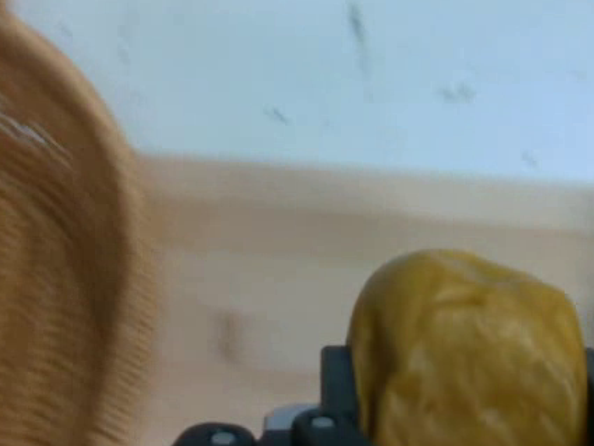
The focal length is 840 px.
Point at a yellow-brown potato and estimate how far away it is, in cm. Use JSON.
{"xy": [471, 376], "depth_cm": 15.3}
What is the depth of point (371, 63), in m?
0.41
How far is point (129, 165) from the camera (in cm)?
29.7
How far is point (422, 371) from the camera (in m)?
0.15
